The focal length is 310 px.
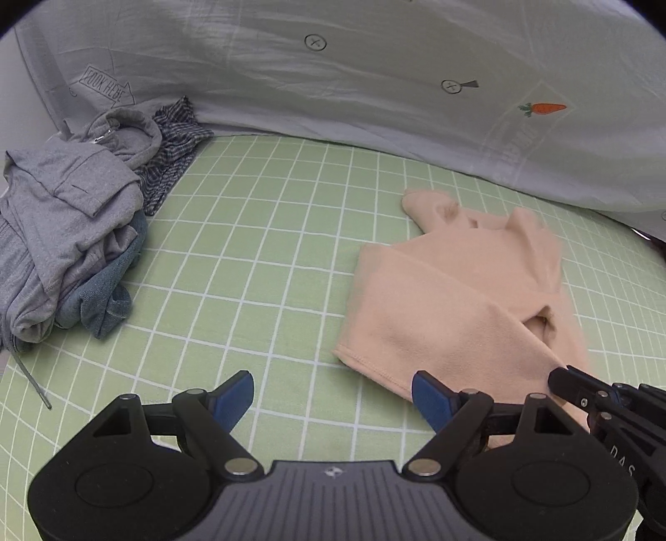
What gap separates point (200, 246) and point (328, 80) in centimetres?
29.3

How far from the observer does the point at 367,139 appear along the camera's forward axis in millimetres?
424

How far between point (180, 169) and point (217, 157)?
0.060m

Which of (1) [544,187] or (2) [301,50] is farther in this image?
(1) [544,187]

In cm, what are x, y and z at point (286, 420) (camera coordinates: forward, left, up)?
(22.8, 3.6, -9.1)

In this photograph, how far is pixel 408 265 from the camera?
24.2 cm

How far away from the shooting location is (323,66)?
0.338 meters

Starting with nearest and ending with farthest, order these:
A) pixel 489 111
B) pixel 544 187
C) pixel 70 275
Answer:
pixel 70 275 → pixel 489 111 → pixel 544 187

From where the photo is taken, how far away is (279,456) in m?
0.212

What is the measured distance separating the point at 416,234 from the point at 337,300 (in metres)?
0.132

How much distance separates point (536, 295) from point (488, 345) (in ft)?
0.431

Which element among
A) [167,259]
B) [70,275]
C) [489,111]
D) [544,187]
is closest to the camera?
[70,275]

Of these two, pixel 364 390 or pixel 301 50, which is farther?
pixel 301 50

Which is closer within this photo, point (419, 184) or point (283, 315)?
point (283, 315)

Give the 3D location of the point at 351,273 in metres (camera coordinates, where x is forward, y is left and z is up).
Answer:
(0.305, -0.018, 0.030)

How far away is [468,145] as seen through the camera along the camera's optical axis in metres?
0.405

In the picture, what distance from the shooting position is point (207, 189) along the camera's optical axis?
0.365m

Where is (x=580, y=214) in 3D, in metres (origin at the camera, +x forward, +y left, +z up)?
(0.421, -0.461, 0.165)

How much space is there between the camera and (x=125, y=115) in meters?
0.325

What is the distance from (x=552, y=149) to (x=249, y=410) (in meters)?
0.545

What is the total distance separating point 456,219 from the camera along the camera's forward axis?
342 millimetres

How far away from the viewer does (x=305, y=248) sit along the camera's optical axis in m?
0.319

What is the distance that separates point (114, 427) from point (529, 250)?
1.284ft
